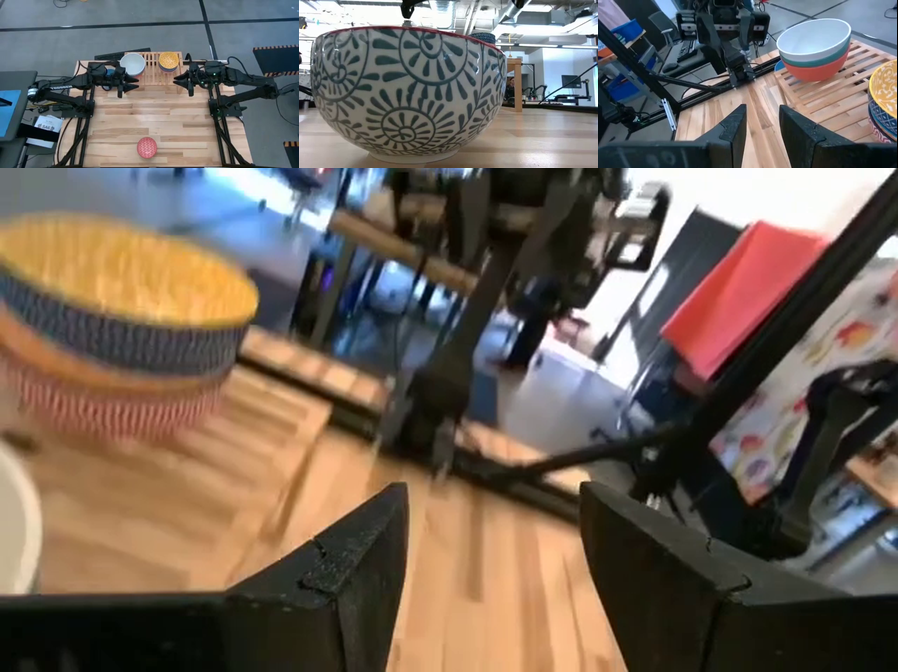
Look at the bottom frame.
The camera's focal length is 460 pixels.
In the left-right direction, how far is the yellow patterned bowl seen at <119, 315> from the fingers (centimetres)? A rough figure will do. 17 cm left
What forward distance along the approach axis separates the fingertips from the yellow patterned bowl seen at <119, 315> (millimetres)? 117 mm
